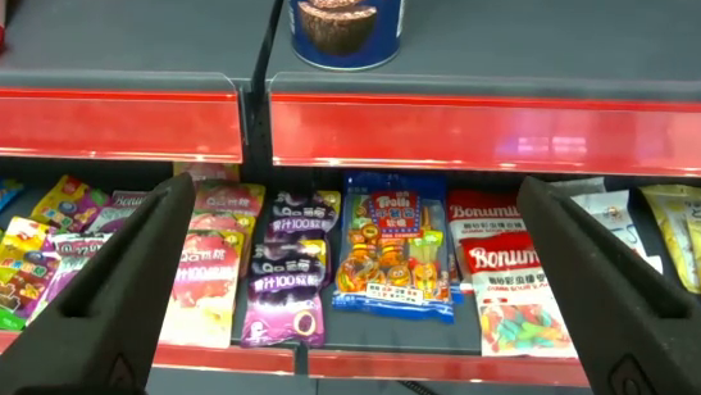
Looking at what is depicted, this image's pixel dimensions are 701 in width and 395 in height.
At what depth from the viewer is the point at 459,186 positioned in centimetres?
71.0

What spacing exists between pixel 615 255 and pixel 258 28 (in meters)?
0.239

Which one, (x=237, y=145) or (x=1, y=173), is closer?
(x=237, y=145)

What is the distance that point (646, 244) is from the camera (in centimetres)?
66.2

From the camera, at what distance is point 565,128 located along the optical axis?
0.758 feet

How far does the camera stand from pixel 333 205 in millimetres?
653

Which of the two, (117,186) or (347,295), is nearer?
(347,295)

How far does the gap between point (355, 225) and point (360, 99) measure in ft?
1.311

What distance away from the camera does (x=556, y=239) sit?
4.24 inches

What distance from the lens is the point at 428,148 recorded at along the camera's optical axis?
23.4 centimetres

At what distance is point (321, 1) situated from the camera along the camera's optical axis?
0.212 meters

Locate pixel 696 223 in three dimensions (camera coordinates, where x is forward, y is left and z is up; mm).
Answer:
(658, -517, -40)

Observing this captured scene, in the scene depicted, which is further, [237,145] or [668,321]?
[237,145]

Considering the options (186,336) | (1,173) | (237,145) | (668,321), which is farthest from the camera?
(1,173)

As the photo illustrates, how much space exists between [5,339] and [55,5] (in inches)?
19.92

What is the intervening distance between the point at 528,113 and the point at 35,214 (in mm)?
718

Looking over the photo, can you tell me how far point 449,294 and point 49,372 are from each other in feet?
1.782

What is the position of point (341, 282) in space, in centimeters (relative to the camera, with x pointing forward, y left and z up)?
(56.0, 1.3, -11.6)

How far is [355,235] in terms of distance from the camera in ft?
1.980

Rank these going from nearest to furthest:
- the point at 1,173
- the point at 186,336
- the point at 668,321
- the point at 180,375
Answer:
the point at 668,321, the point at 186,336, the point at 1,173, the point at 180,375

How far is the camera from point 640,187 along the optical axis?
2.345 feet

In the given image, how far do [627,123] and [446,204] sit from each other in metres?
0.453

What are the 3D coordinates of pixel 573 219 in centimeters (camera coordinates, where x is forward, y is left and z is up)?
(10.7, -5.5, -0.6)
